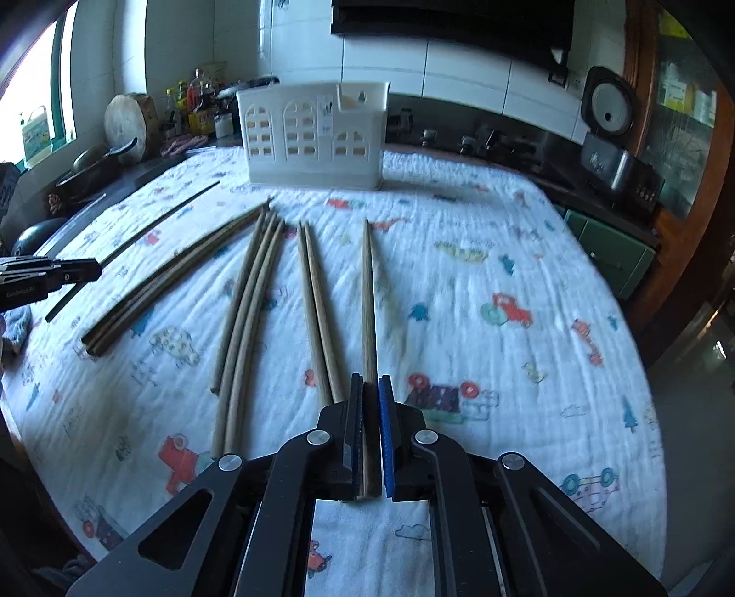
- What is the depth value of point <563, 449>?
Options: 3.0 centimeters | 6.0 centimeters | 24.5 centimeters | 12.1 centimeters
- 12.1 centimeters
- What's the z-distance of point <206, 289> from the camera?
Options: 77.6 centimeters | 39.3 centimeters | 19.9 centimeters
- 19.9 centimeters
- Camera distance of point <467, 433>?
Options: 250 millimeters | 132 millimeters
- 132 millimeters
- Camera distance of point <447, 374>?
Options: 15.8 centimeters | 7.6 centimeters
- 15.8 centimeters
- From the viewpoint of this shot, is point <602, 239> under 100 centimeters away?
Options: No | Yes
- Yes
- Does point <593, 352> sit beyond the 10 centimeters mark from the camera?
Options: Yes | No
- Yes
